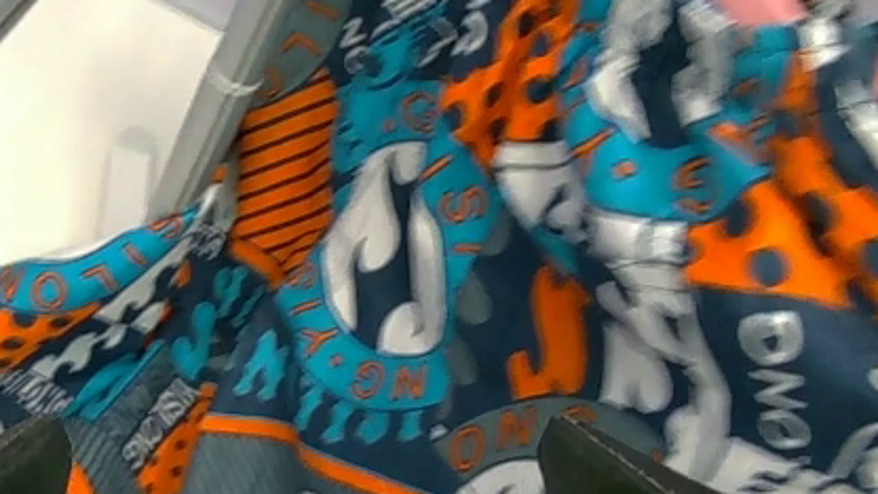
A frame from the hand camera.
How far left/right must the TCP travel to sit in line with the fabric at column 524, row 191 in m? A rough figure will do. Leave out the unit. Use signs: + is right. 0.08
How far to go forward till I'm level with the fabric at column 524, row 191 in m? A rough figure will do. Leave out the unit. 0.17
